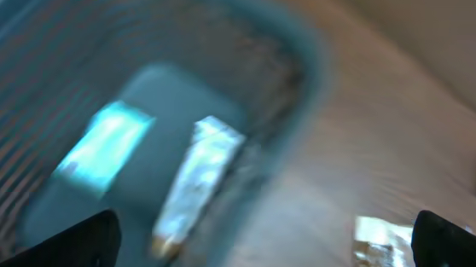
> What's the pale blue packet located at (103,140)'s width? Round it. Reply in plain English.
The pale blue packet located at (103,140) measures 0.08 m across.
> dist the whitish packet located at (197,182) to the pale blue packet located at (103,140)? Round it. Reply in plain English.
Measured in 3D, the distance from the whitish packet located at (197,182) to the pale blue packet located at (103,140) is 0.17 m.
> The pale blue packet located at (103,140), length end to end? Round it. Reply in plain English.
The span of the pale blue packet located at (103,140) along its longest direction is 0.15 m.
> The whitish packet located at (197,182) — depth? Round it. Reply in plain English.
The camera's distance to the whitish packet located at (197,182) comes out to 0.45 m.
